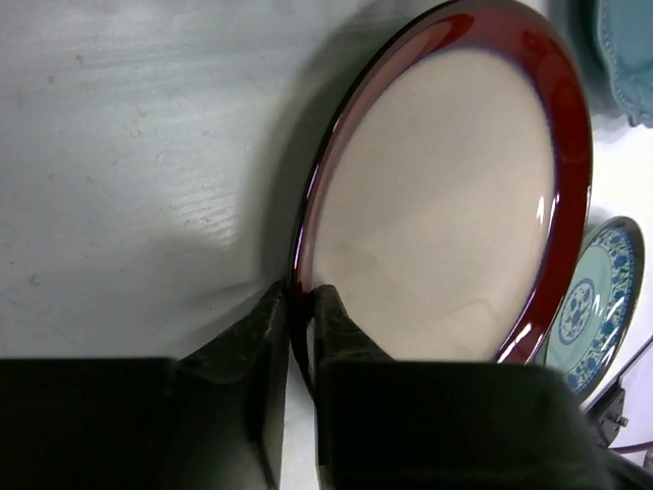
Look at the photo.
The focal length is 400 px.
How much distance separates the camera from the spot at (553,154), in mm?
The spot at (553,154) sits about 232 millimeters away.
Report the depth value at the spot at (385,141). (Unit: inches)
Roughly 6.3 inches from the viewpoint.
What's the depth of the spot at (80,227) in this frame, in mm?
It's about 110 millimeters away.
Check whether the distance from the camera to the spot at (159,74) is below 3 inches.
no
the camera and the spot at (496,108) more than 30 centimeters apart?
no
